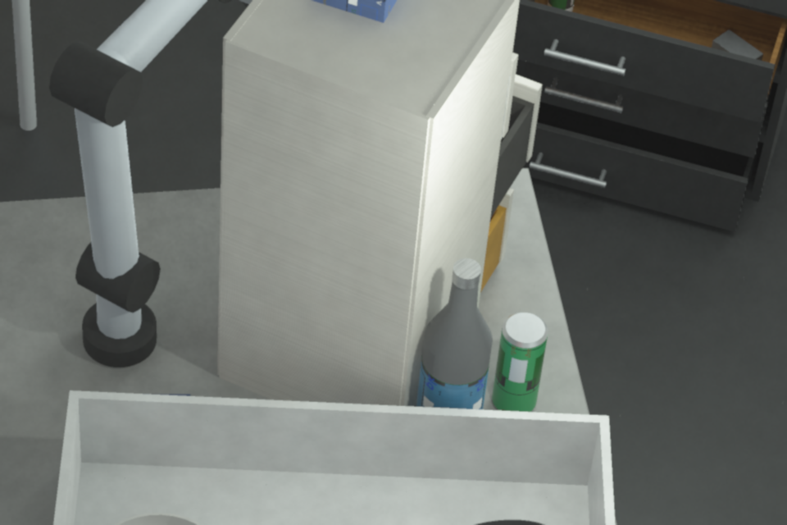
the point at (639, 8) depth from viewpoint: 4.24 meters
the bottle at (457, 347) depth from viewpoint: 2.80 meters
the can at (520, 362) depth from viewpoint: 2.92 meters
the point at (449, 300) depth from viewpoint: 2.78 meters
